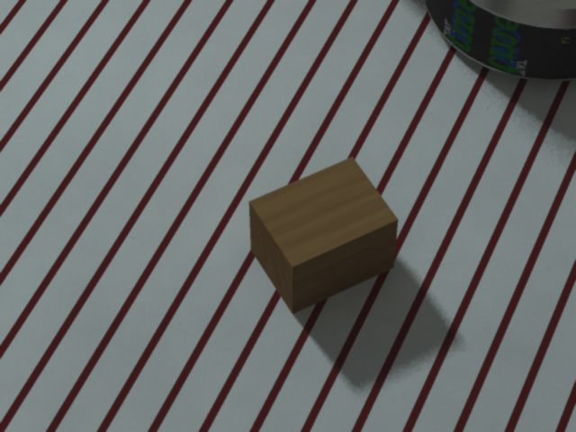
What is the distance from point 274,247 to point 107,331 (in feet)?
0.19

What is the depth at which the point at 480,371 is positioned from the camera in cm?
46.7

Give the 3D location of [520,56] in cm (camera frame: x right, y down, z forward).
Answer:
(7.8, -5.4, 52.3)

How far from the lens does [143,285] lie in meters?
0.49

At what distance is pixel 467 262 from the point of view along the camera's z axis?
0.49 m

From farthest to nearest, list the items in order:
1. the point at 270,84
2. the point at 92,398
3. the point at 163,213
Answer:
the point at 270,84
the point at 163,213
the point at 92,398

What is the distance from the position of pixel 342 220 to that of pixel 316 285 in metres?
0.02

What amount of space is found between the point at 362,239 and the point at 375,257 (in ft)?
0.05

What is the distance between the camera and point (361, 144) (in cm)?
51.9

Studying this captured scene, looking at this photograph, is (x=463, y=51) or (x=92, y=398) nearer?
(x=92, y=398)

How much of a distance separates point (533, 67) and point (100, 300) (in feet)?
0.55

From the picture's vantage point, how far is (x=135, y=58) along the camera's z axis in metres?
0.54

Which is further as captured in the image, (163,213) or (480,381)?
(163,213)

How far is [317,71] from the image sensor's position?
53.9 centimetres

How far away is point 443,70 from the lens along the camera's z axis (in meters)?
0.54

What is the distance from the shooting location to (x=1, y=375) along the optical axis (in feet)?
1.53

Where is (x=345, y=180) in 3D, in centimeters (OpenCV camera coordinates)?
(1.8, -1.1, 47.7)
